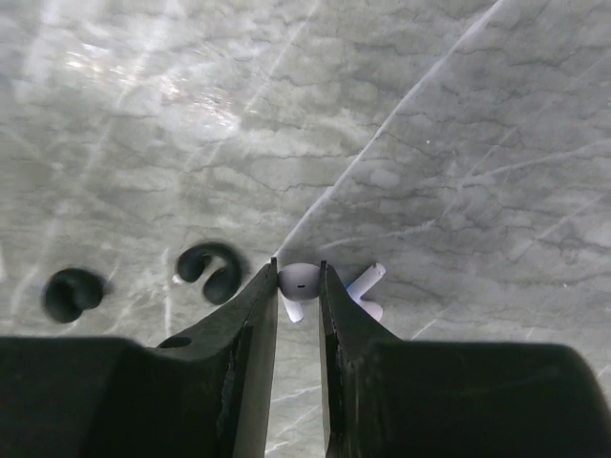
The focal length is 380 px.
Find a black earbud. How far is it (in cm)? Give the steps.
Position in the image: (73, 290)
Edges: (61, 323), (83, 270)
Size in pixels = sqrt((83 - 61)^2 + (323 - 270)^2) = 57 px
Physical size ≈ 2.6 cm
Distance = focal length * physical size / size in pixels = 380 * 2.6 / 57 = 17.3 cm
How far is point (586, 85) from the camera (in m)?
0.113
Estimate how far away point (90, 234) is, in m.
0.158
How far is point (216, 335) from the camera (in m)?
0.079
